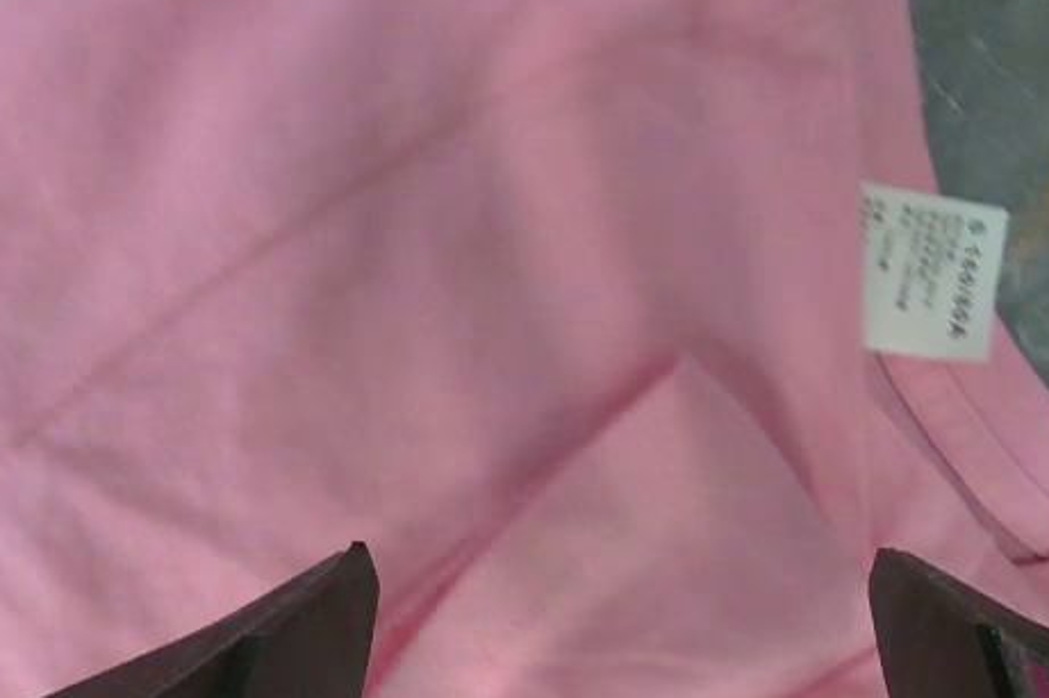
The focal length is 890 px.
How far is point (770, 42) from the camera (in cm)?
14.8
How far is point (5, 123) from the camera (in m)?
0.130
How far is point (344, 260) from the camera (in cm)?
14.7
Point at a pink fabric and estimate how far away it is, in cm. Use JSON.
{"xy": [417, 230], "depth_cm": 14.8}
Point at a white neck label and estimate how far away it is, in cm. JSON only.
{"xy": [934, 248], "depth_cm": 17.0}
